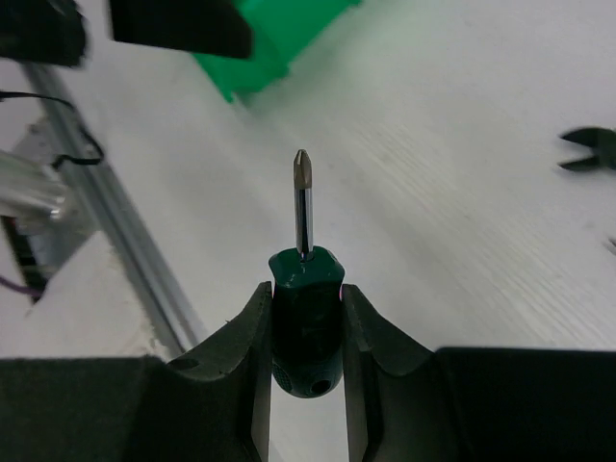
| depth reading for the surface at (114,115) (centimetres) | 43 |
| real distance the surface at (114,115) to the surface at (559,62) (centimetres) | 43 |
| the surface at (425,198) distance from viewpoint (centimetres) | 27 |
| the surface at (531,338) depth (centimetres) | 23 |
